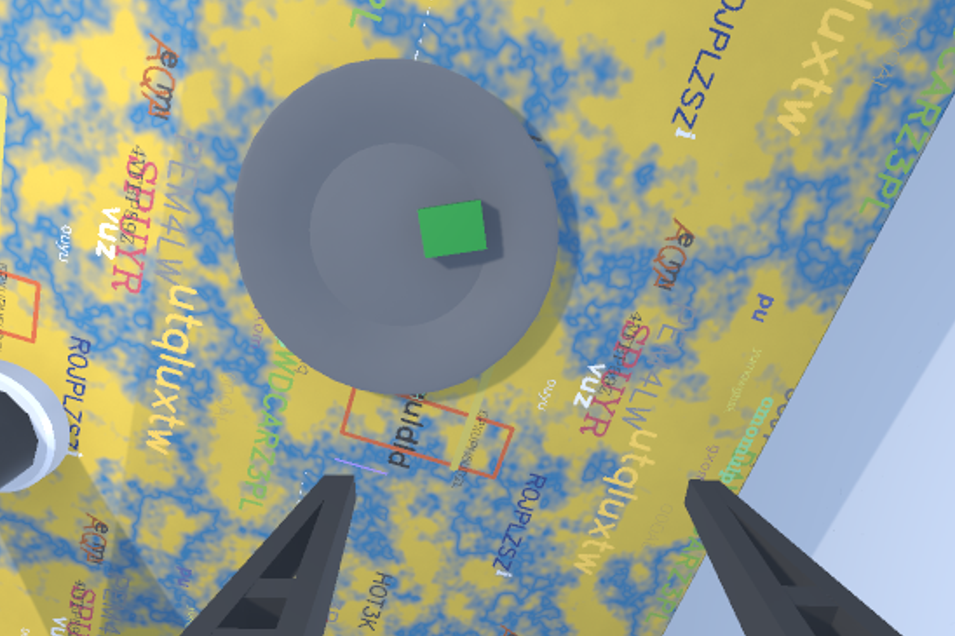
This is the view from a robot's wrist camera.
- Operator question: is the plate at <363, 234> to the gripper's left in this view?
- yes
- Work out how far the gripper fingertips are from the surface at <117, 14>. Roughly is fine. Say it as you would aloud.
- three hundred eighty-four millimetres
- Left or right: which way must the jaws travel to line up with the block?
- left
